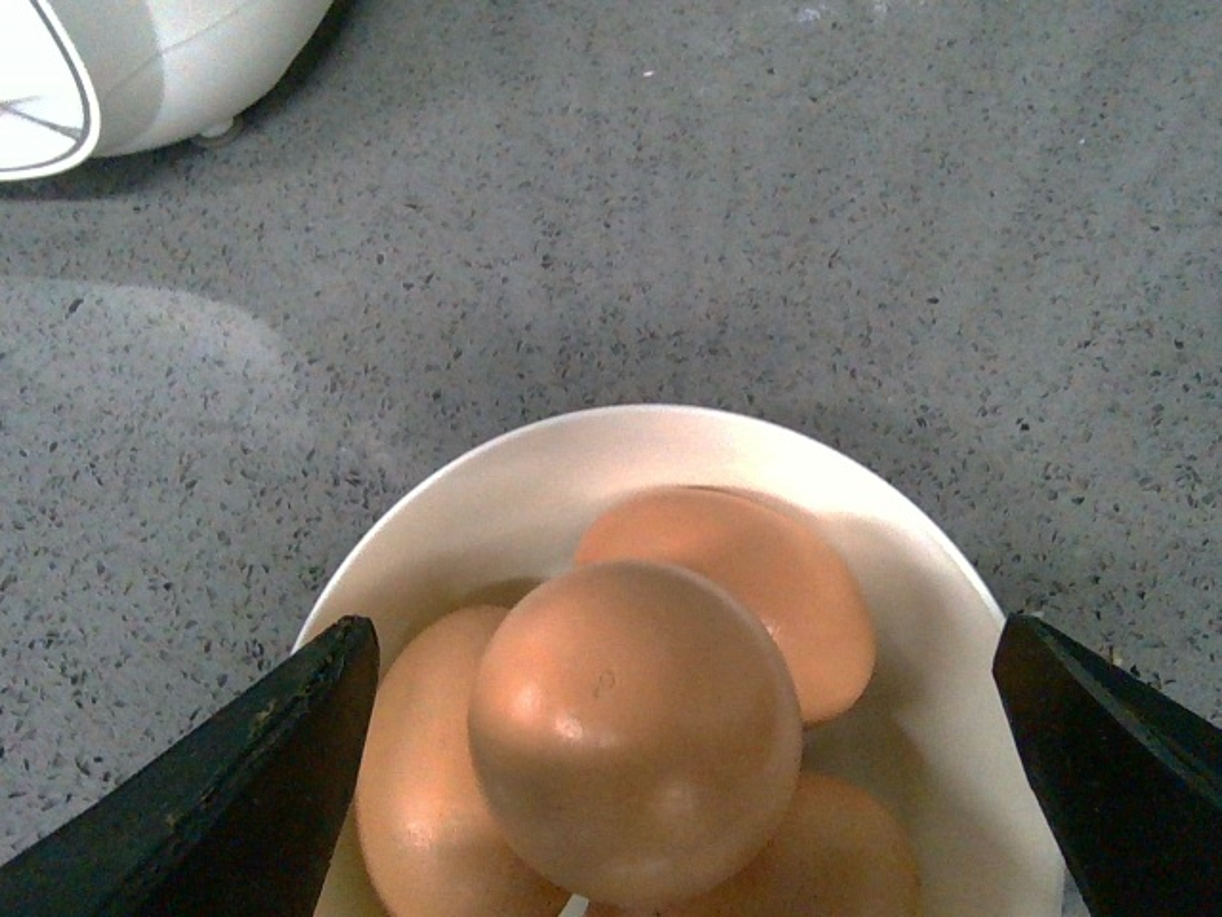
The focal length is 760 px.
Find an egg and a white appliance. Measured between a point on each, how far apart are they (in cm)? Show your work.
Egg: at (638, 725), depth ≈ 8.1 cm
White appliance: at (104, 77), depth ≈ 19.9 cm
Difference across the image ≈ 18.9 cm
Depth difference = 19.9 - 8.1 = 11.8 cm
Distance = sqrt(difference across the image^2 + depth difference^2) = sqrt(18.9^2 + 11.8^2) = 22.3 cm
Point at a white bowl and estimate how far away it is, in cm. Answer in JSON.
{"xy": [493, 524], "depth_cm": 14.0}
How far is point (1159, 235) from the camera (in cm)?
20.5
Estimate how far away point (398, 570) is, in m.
0.13
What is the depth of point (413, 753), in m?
0.12
